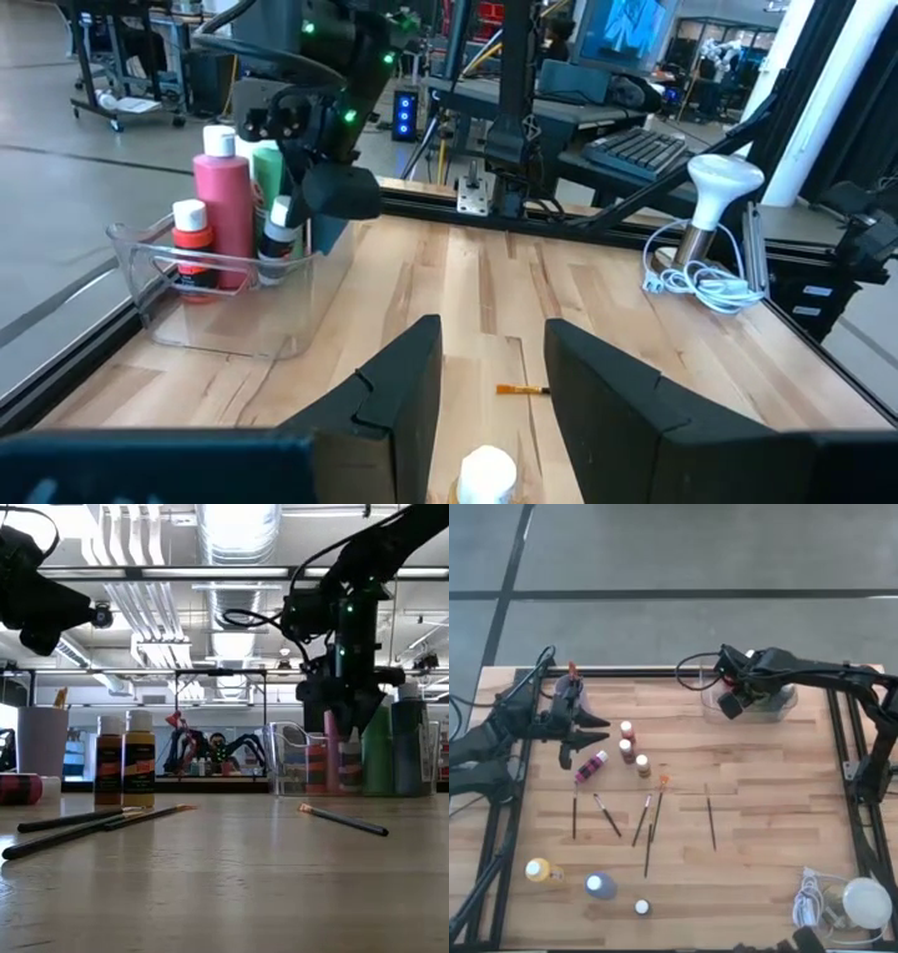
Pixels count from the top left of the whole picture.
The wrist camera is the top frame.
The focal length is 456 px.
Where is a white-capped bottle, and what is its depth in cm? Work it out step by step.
Pixel: (488, 476)
Endpoints: (460, 474), (517, 474)
Size in the image = 517 − 460 = 57 px
Actual size ≈ 2.8 cm
Distance = focal length × actual size ÷ size in the image = 456 × 2.8 ÷ 57 = 22.4 cm
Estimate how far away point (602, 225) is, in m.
0.744
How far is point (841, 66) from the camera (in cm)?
335.5
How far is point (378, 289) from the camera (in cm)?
53.1
